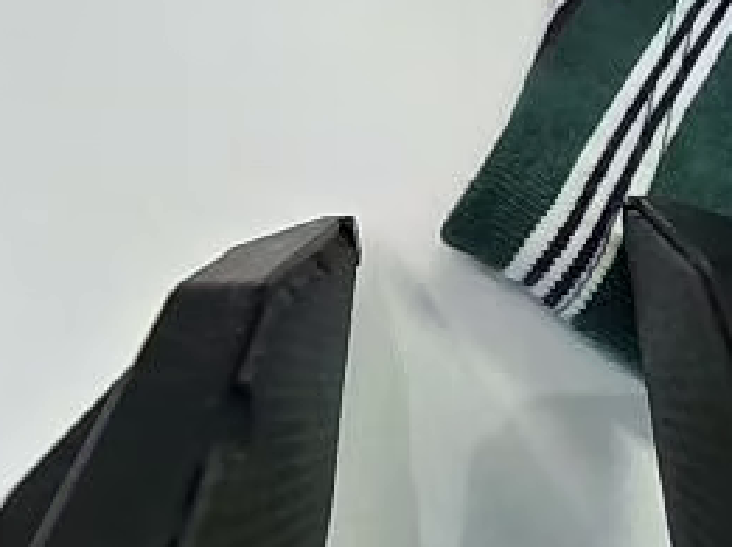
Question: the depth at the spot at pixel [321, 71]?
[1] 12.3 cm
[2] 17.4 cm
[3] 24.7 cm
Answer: 1

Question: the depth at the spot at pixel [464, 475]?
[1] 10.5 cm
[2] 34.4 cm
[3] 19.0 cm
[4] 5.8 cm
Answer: 1

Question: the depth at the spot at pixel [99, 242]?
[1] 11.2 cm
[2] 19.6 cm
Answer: 1

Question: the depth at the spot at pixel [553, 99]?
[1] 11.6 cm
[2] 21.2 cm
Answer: 1

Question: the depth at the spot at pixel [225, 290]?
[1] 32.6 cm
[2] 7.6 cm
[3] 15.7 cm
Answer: 2

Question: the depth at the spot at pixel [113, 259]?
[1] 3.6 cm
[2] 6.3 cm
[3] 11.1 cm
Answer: 3

